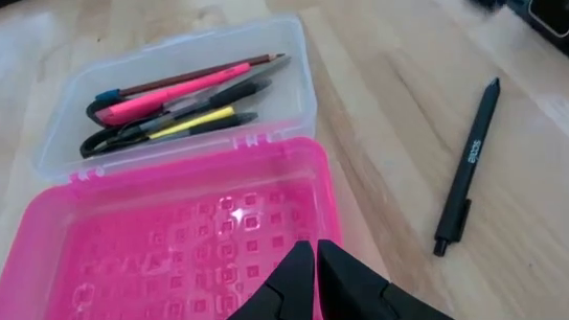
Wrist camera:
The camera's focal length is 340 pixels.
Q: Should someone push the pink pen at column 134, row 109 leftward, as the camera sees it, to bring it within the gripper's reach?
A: No
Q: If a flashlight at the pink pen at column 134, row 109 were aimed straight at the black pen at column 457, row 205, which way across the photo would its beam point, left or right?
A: Right
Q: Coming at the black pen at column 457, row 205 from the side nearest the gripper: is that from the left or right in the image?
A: Left
